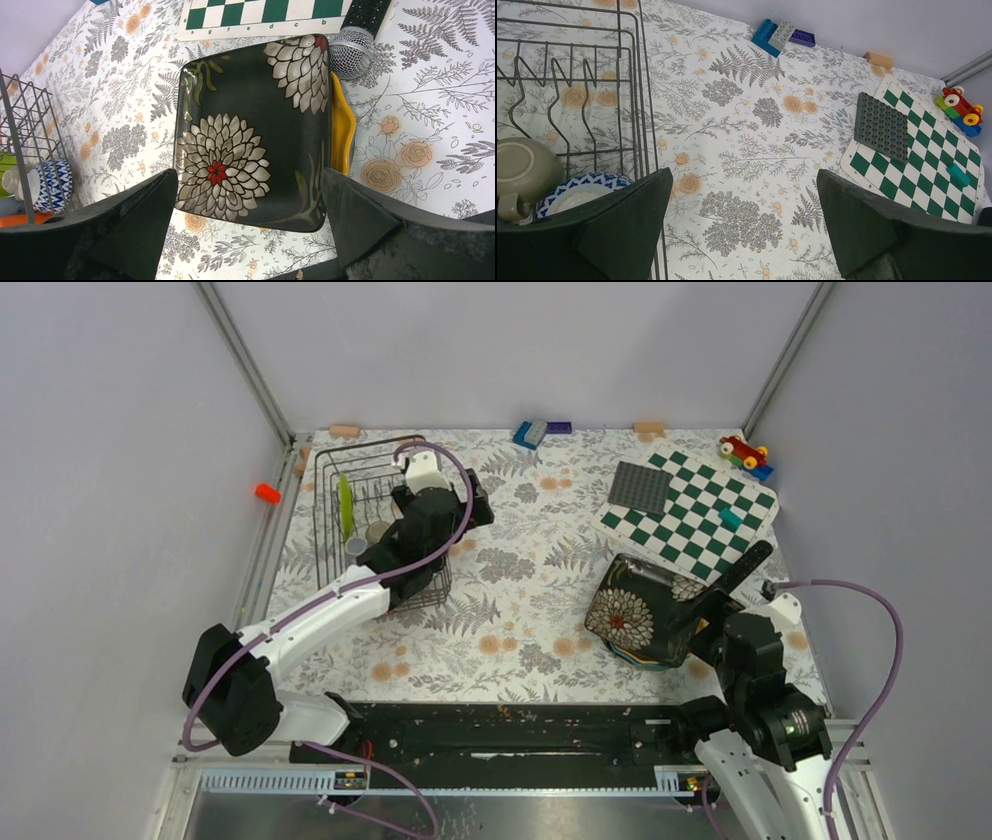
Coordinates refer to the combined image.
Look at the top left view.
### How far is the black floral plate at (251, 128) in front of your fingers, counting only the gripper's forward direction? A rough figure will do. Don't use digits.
eleven centimetres

